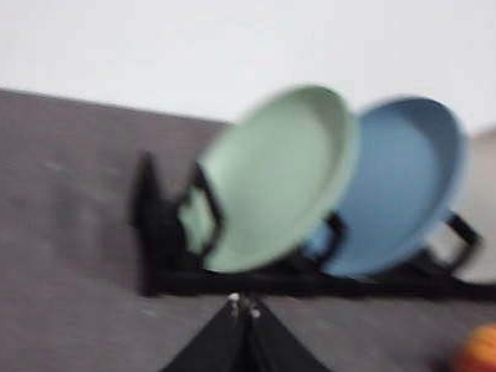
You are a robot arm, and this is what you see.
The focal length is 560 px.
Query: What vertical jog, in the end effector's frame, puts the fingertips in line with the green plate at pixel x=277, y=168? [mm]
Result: Down by 88 mm
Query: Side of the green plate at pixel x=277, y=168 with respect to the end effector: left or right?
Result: Right
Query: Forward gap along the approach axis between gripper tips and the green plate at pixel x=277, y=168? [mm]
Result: 401 mm
